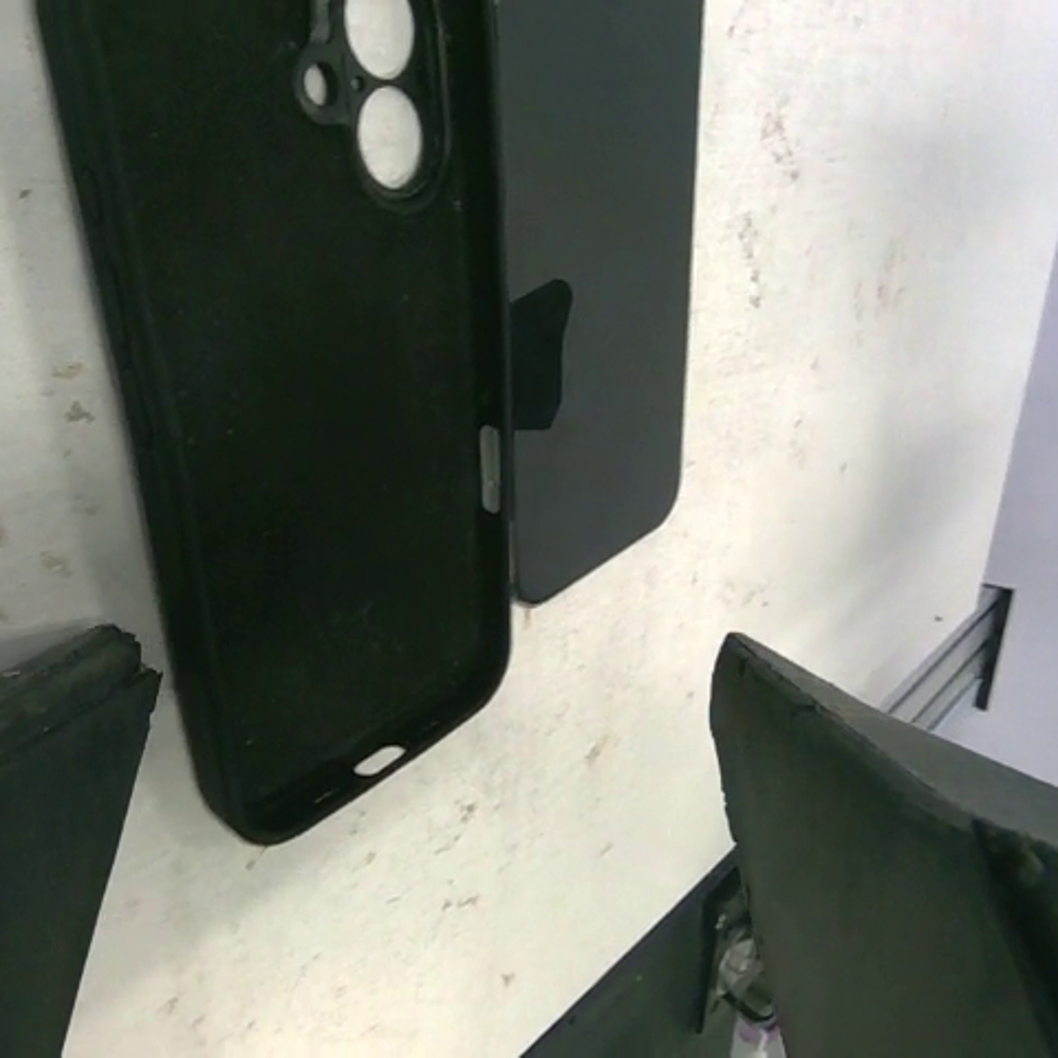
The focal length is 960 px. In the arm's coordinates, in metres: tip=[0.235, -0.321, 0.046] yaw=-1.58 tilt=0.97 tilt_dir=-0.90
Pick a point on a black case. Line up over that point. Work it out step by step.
Black case: pixel (316, 397)
Going straight down, the gripper lands at: (288, 596)
Error right in the picture ≈ 0.008 m
Error up in the picture ≈ 0.034 m
Picture right, in the arm's axes = (cos(yaw), sin(yaw)) = (cos(-1.58), sin(-1.58)) = (-0.009, -1.000)
Picture up, in the arm's axes = (-sin(yaw), cos(yaw)) = (1.000, -0.009)
Move = error right × picture right + error up × picture up = 0.008 × (-0.009, -1.000) + 0.034 × (1.000, -0.009) = (0.034, -0.008) m
New position = tip + move = (0.235, -0.321) + (0.034, -0.008) = (0.269, -0.329) m
Distance to move = √(0.034² + (-0.008)²) = 0.035 m
Lined up before the move (within 0.02 m)? 0.035 ≥ 0.02, so no
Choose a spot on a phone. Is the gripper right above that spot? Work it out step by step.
Phone: pixel (602, 287)
Going straight down, the gripper lands at: (288, 596)
Error right in the picture ≈ 0.090 m
Error up in the picture ≈ 0.048 m
Picture right, in the arm's axes = (cos(yaw), sin(yaw)) = (cos(-1.58), sin(-1.58)) = (-0.009, -1.000)
Picture up, in the arm's axes = (-sin(yaw), cos(yaw)) = (1.000, -0.009)
Move = error right × picture right + error up × picture up = 0.090 × (-0.009, -1.000) + 0.048 × (1.000, -0.009) = (0.047, -0.090) m
New position = tip + move = (0.235, -0.321) + (0.047, -0.090) = (0.282, -0.411) m
Distance to move = √(0.047² + (-0.090)²) = 0.102 m
Lined up (within 0.02 m)? 0.102 ≥ 0.02, so no
